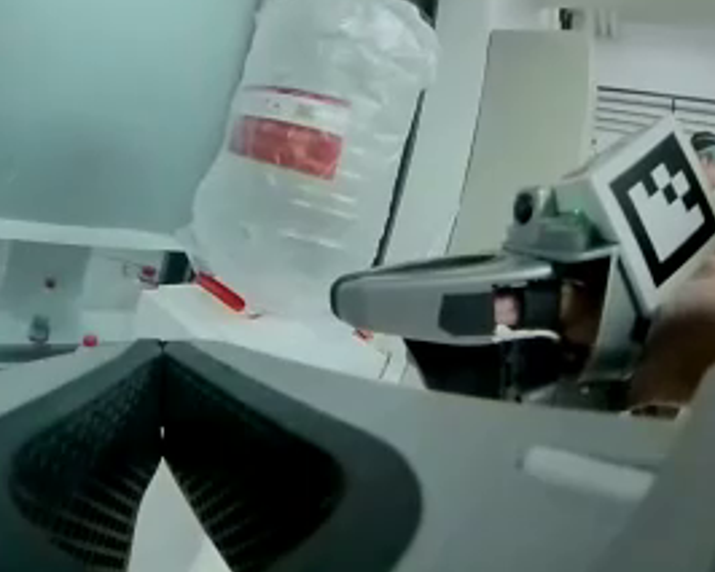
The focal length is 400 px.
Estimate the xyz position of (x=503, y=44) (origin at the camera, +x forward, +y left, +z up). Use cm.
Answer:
(161.1, -68.4, 92.3)

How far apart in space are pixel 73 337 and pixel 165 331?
0.710m

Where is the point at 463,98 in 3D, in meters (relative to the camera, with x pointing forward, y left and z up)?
(1.711, -0.492, 0.744)

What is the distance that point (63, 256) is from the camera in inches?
35.63

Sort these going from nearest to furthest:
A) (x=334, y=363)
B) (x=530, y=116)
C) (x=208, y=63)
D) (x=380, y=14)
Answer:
1. (x=380, y=14)
2. (x=334, y=363)
3. (x=208, y=63)
4. (x=530, y=116)

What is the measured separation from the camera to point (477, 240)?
1726 millimetres

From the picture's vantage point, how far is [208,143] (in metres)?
1.003

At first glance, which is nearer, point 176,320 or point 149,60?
point 176,320

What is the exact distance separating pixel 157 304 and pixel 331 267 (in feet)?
0.843

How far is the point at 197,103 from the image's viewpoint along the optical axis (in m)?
0.918

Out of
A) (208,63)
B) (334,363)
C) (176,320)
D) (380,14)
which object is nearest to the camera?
(380,14)

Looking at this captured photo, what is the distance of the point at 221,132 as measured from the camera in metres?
1.027

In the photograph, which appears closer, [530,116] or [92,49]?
[92,49]

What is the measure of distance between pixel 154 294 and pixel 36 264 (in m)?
0.591

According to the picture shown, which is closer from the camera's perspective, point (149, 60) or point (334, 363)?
point (334, 363)

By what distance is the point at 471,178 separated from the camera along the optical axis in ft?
5.651

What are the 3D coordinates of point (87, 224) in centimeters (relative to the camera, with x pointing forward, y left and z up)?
(78.7, 59.9, 11.2)

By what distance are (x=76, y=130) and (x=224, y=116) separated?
0.441 metres

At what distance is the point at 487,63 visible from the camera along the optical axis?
1.651 meters

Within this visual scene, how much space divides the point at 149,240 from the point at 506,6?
1.939 meters

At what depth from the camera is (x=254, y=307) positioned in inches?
22.51

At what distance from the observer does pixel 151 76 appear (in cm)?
77.4

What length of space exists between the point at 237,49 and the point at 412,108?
686mm
